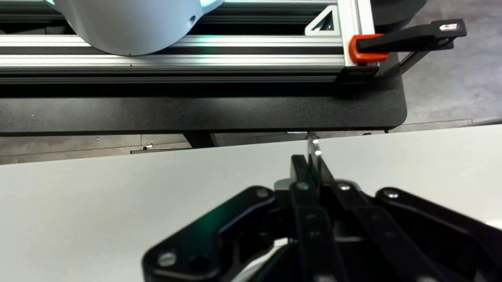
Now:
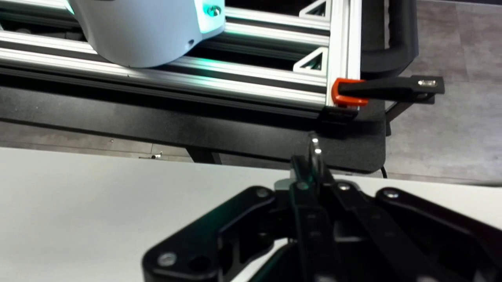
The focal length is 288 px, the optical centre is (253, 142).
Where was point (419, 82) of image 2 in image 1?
[441, 27]
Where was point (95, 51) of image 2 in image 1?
[88, 44]
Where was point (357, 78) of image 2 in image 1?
[373, 33]
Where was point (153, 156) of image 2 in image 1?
[144, 148]
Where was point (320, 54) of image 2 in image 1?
[329, 13]
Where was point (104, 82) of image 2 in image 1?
[102, 76]
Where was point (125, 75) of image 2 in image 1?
[127, 65]
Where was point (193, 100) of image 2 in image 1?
[203, 82]
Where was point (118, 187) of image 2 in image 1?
[149, 186]
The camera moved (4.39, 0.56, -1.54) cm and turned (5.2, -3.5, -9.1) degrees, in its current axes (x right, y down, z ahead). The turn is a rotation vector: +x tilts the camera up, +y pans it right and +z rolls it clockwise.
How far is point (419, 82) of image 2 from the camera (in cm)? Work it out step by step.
Same point in image 1: (441, 27)
Lens distortion: small
With the camera's turn undone = (441, 27) rotated by (-5.2, 3.5, 9.1) degrees = (476, 85)
Disparity in x = 476 - 419 = 57 px
Pixels from centre = 476 - 253 = 223 px
Depth = (focal length * move right - pixels from centre * move ahead) / disparity = (288 * 4.39 - 223 * (-1.54)) / 57 = (1264.32 - (-343.42)) / 57 = 1607.74 / 57 = 28.2 cm
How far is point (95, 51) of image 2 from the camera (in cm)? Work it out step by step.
Same point in image 1: (88, 44)
Lens distortion: small
With the camera's turn undone = (88, 44) rotated by (-5.2, 3.5, 9.1) degrees = (129, 53)
Disparity in x = 129 - 95 = 34 px
Pixels from centre = 129 - 253 = -124 px
Depth = (focal length * move right - pixels from centre * move ahead) / disparity = (288 * 4.39 - (-124) * (-1.54)) / 34 = (1264.32 - 190.96) / 34 = 1073.36 / 34 = 31.6 cm
